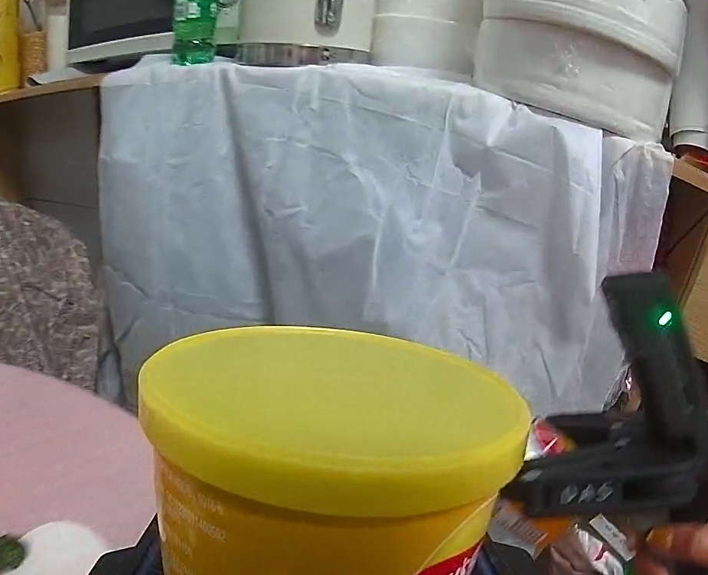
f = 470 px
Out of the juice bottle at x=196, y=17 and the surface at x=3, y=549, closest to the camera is the surface at x=3, y=549.
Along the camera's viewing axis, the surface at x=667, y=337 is 0.17 m out.
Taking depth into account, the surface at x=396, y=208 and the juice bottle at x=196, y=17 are 0.37 m apart.
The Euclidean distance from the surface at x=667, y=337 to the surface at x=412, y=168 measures 0.34 m.
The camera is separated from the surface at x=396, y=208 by 0.48 m.
